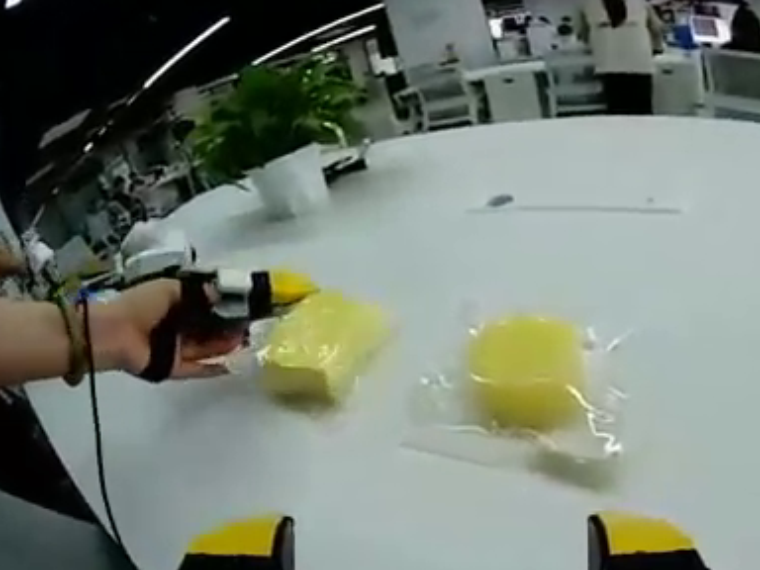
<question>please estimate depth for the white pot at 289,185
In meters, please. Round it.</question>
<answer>0.75 m</answer>
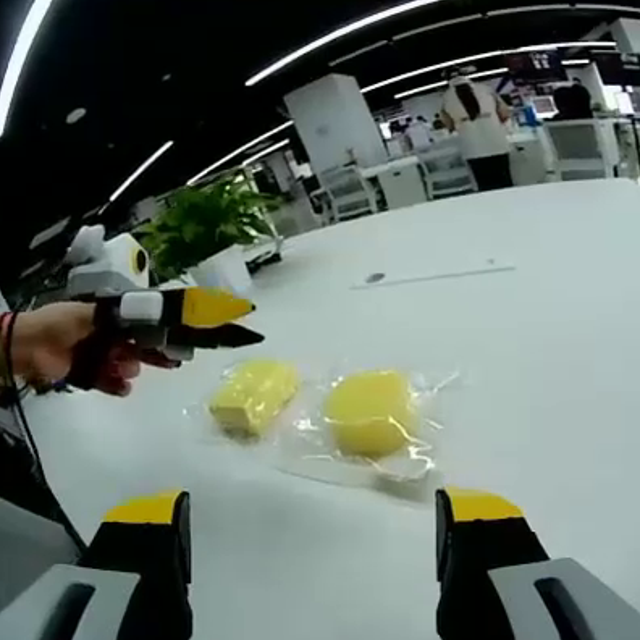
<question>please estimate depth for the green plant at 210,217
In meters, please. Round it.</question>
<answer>0.78 m</answer>
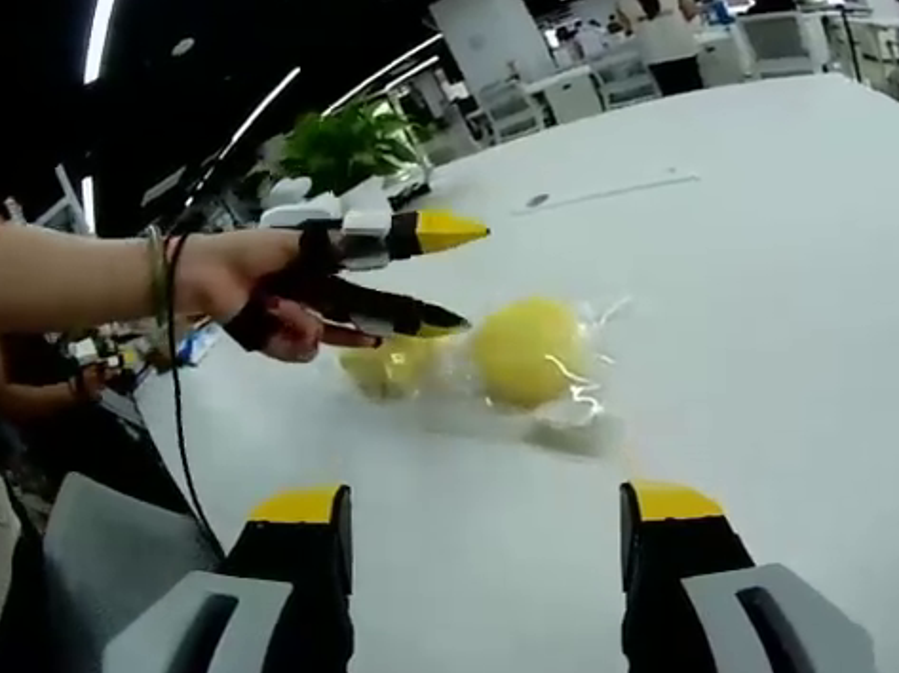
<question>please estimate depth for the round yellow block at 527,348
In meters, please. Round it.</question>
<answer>0.26 m</answer>
